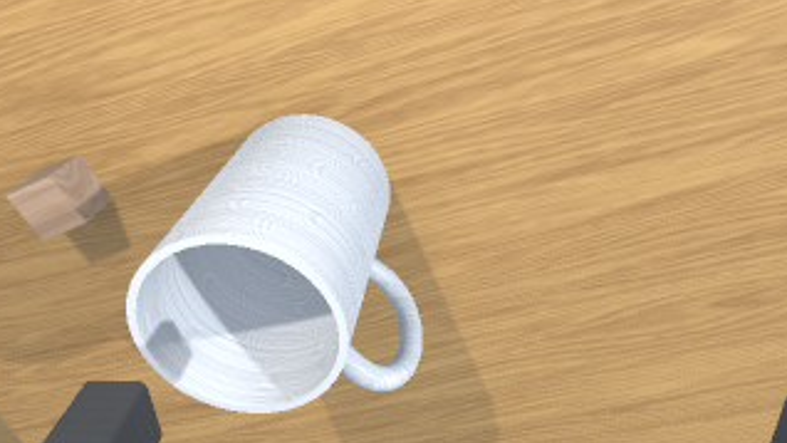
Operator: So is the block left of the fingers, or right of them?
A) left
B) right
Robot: A) left
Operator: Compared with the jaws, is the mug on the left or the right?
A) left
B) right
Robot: A) left
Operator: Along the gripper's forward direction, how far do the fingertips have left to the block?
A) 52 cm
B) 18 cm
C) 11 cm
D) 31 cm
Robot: B) 18 cm
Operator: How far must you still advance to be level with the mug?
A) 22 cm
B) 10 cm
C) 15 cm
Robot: C) 15 cm
